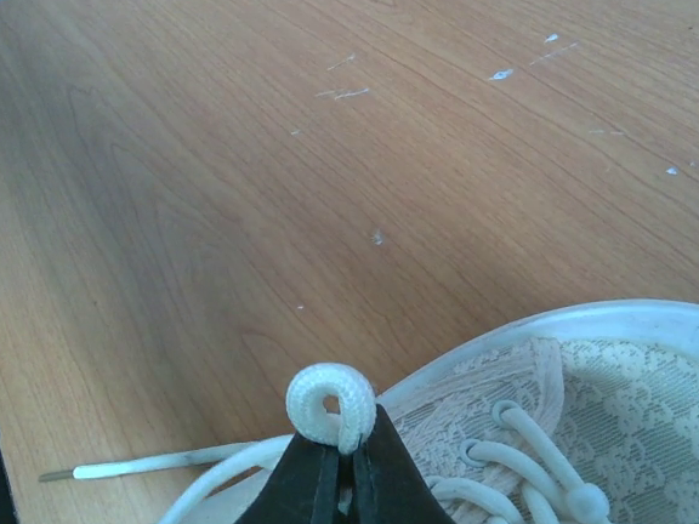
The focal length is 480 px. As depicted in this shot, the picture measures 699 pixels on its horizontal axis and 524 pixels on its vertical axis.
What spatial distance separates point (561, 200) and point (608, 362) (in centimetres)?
10.2

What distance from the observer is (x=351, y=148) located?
0.866ft

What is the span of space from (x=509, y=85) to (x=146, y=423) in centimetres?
25.3

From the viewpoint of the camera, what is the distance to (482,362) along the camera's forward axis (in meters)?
0.151

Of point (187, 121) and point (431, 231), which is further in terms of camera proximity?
point (187, 121)

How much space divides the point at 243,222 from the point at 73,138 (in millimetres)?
158

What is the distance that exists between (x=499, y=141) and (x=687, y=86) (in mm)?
95

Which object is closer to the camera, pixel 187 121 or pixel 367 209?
pixel 367 209

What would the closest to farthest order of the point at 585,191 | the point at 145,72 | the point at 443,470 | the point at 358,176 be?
1. the point at 443,470
2. the point at 585,191
3. the point at 358,176
4. the point at 145,72

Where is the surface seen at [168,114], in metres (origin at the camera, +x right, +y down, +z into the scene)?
(-0.120, -0.097, 0.310)

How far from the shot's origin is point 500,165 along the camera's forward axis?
0.239 m

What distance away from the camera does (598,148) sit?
0.232 meters

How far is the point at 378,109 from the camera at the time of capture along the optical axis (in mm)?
274

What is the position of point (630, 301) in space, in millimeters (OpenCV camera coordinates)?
(89, 13, 152)

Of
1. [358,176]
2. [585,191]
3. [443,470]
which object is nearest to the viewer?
[443,470]

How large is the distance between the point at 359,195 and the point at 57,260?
0.178 metres

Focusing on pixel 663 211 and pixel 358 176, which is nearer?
pixel 663 211

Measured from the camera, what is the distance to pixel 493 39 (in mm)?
282

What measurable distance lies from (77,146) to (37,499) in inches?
8.55

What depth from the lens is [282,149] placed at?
274 millimetres

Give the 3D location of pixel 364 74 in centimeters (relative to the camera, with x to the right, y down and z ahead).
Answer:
(0.9, -11.5, 29.0)

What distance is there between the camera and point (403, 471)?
6.4 centimetres

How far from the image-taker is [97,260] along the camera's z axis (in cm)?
26.3
